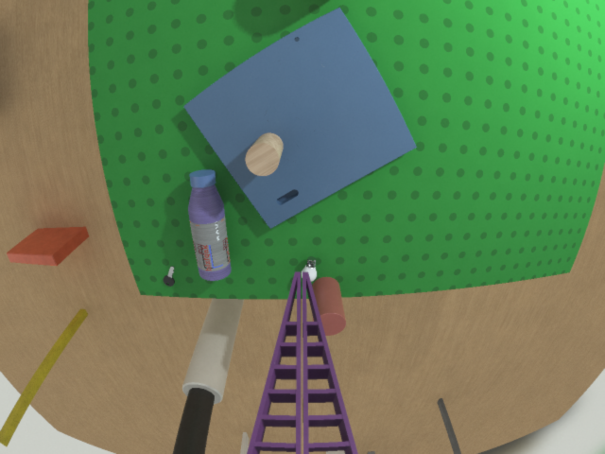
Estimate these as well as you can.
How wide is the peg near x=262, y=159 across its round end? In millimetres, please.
31
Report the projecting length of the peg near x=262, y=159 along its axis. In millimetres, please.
65
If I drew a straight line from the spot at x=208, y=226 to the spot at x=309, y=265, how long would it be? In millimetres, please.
141
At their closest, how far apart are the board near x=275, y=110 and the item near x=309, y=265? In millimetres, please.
63
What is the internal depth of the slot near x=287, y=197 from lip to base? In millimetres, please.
11
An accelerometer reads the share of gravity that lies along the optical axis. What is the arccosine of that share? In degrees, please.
26
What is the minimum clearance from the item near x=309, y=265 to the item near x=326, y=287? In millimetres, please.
10
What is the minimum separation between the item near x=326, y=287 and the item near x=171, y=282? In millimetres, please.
206
